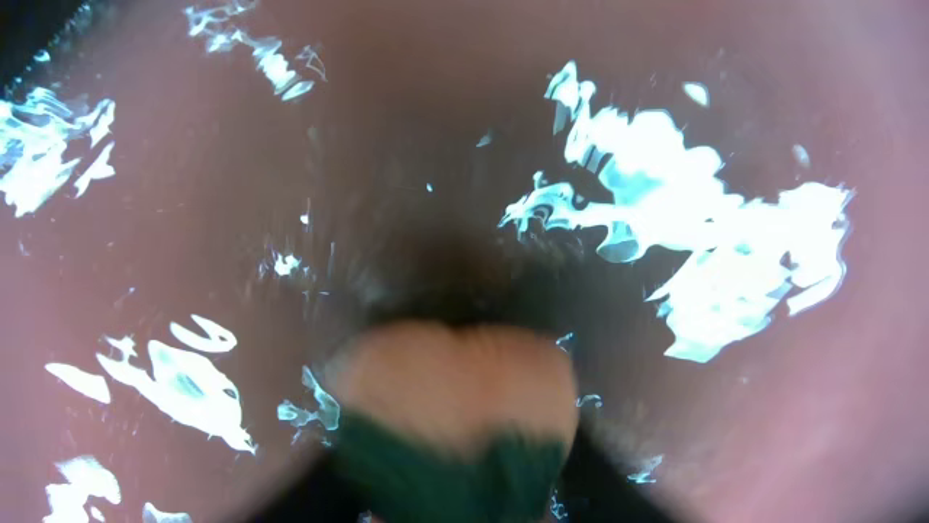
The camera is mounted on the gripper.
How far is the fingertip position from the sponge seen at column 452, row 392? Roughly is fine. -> roughly 3 cm
